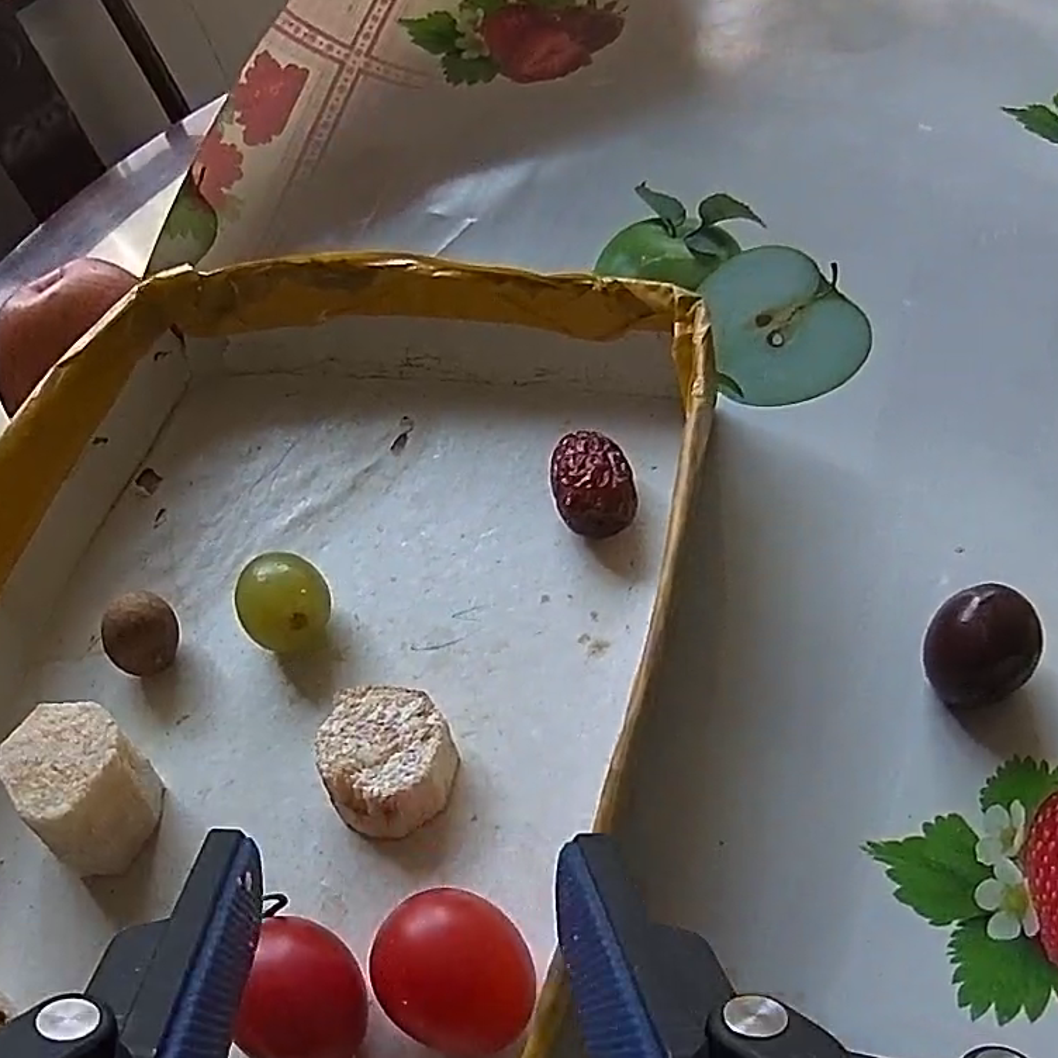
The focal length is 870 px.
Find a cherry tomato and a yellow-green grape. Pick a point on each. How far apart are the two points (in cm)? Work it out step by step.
Cherry tomato: pixel (452, 974), depth: about 14.3 cm
Yellow-green grape: pixel (280, 593), depth: about 21.1 cm
Offset in the image plane: about 7.9 cm
Depth offset = 21.1 - 14.3 = 6.8 cm
Straight-line distance = sqrt(offset in the image plane^2 + depth offset^2) = sqrt(7.9^2 + 6.8^2) = 10.4 cm
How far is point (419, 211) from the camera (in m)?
0.300
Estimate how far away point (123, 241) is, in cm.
48.2
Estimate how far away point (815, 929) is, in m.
0.153
